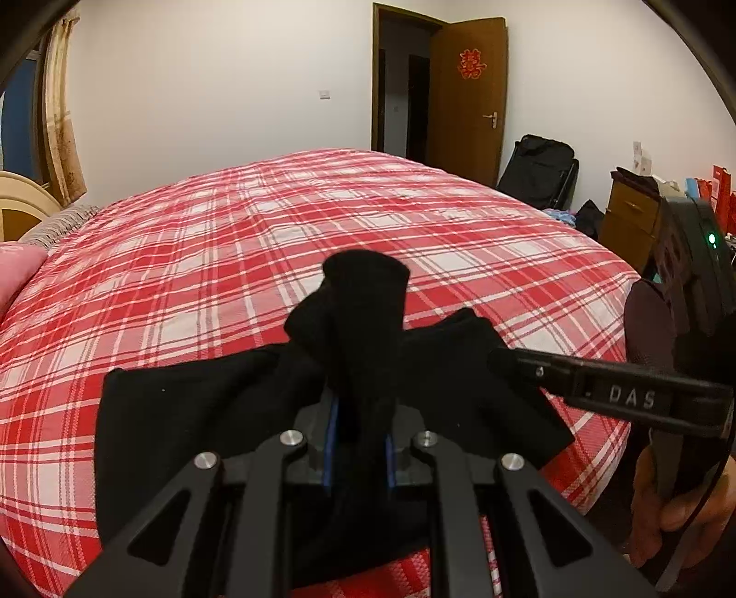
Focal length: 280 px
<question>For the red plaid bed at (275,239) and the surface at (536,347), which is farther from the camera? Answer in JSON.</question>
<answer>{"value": "red plaid bed at (275,239)"}</answer>
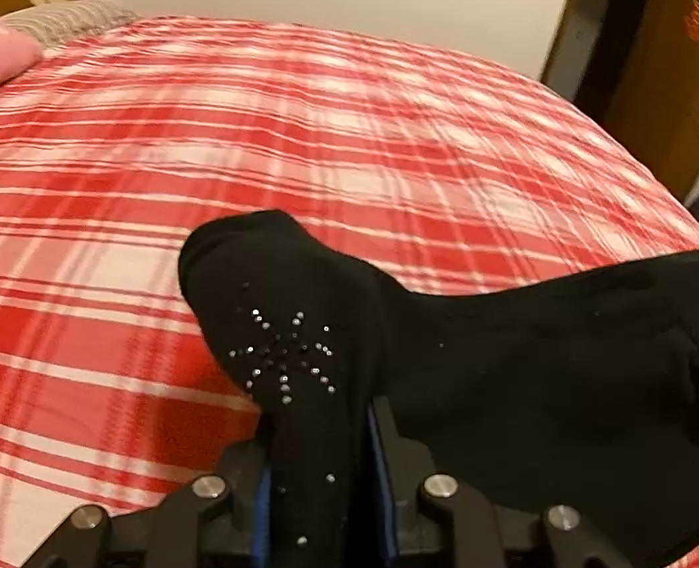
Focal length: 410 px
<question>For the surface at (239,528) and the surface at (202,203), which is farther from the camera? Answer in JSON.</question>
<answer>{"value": "surface at (202,203)"}</answer>
